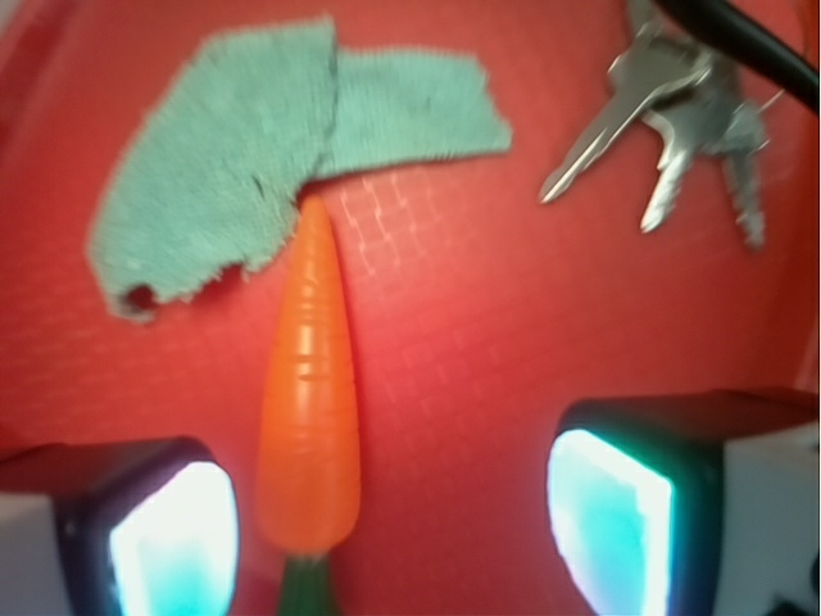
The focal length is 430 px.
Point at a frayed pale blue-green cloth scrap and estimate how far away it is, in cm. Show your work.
Pixel: (270, 112)
Edge pixels: (97, 220), (440, 54)
Size in the image = √((440 - 97)² + (220 - 54)²) = 381 px
True size ≈ 11.5 cm
Depth = focal length · true size / size in the image = 430 · 11.5 / 381 = 13.0 cm
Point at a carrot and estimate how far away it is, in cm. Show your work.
Pixel: (309, 436)
Edge pixels: (308, 198), (308, 555)
Size in the image = 555 - 198 = 357 px
True size ≈ 9.8 cm
Depth = focal length · true size / size in the image = 430 · 9.8 / 357 = 11.8 cm
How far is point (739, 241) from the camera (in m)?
0.12
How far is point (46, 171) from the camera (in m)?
0.14
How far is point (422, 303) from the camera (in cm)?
13.0
